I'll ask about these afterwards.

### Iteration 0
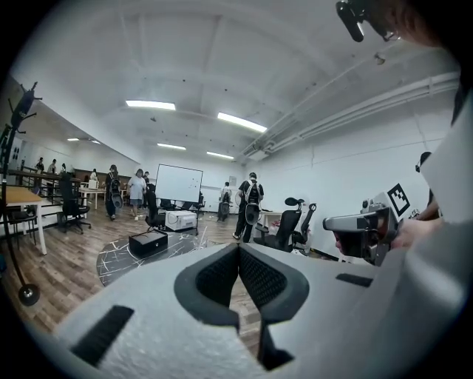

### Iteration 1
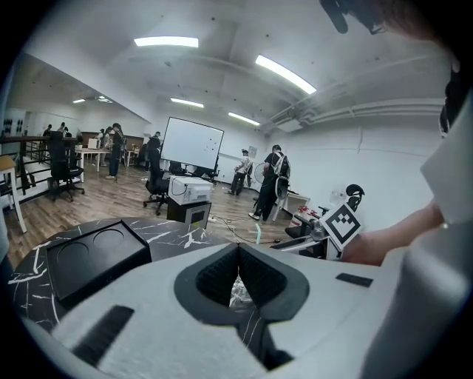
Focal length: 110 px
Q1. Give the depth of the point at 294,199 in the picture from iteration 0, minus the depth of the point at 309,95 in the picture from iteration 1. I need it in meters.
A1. -0.25

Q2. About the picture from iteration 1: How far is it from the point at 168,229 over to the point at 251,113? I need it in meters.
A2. 5.08

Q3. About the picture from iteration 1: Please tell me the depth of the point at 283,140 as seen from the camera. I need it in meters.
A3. 4.29

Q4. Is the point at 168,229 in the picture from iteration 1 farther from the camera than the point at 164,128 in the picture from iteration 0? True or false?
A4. false

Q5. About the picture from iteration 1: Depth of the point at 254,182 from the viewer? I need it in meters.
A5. 5.50

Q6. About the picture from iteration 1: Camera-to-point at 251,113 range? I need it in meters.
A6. 4.15

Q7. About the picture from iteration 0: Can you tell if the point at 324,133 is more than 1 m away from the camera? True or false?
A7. true

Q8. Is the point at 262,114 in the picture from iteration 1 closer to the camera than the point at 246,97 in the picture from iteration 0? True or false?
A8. false

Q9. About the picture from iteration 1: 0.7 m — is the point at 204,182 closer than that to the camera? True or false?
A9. false

